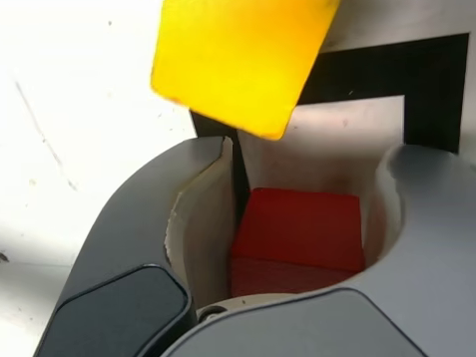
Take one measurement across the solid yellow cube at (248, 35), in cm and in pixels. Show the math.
Actual size ≈ 4.0 cm
Edge pixels: (161, 7), (316, 58)
Apparent size = √((316 - 161)² + (58 - 7)²) = 163 px
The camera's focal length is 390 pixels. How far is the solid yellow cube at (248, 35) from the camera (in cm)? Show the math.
Depth = focal length · actual size / apparent size = 390 · 4.0 / 163 = 9.6 cm
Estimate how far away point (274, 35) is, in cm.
9.2
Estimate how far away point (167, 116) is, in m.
0.162
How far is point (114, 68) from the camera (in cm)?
15.5
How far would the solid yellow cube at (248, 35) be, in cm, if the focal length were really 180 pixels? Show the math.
Depth = focal length · actual size / apparent size = 180 · 4.0 / 163 = 4.4 cm
